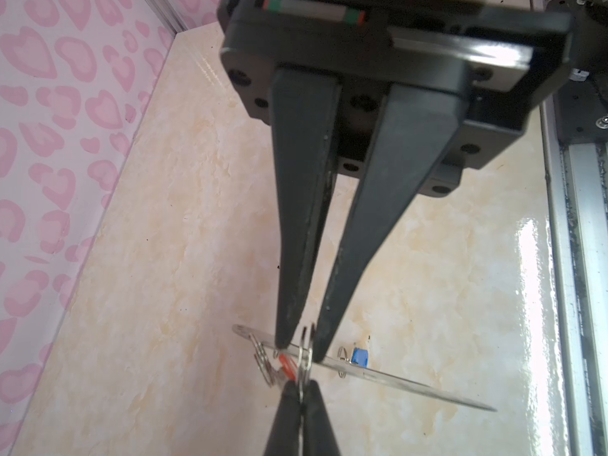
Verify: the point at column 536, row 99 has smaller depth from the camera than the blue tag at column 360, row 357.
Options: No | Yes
Yes
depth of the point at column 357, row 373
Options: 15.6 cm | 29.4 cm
29.4 cm
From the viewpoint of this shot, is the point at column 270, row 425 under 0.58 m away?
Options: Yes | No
Yes
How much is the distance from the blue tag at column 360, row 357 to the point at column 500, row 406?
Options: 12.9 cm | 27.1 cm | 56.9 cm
12.9 cm
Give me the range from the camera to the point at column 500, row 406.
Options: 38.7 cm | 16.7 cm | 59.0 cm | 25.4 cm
25.4 cm
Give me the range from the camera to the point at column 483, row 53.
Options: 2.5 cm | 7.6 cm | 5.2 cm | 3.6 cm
7.6 cm
